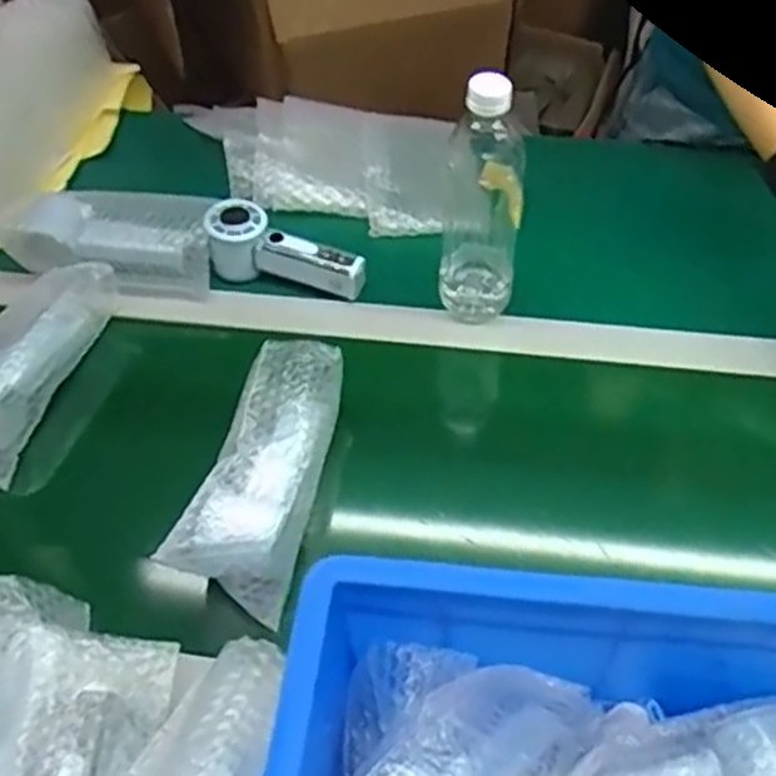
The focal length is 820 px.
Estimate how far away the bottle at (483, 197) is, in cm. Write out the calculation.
Edge pixels: (495, 71), (473, 323)
True size ~ 21.3 cm
Size in the image = sqrt((495 - 473)**2 + (323 - 71)**2) = 253 px
Distance = focal length * true size / size in the image = 820 * 21.3 / 253 = 69.0 cm
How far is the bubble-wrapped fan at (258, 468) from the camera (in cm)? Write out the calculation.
Edge pixels: (340, 349), (219, 585)
True size ~ 19.9 cm
Size in the image = sqrt((340 - 219)**2 + (585 - 349)**2) = 265 px
Distance = focal length * true size / size in the image = 820 * 19.9 / 265 = 61.6 cm
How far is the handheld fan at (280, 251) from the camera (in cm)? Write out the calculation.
Edge pixels: (206, 237), (366, 262)
True size ~ 15.3 cm
Size in the image = sqrt((366 - 206)**2 + (262 - 237)**2) = 162 px
Distance = focal length * true size / size in the image = 820 * 15.3 / 162 = 77.4 cm
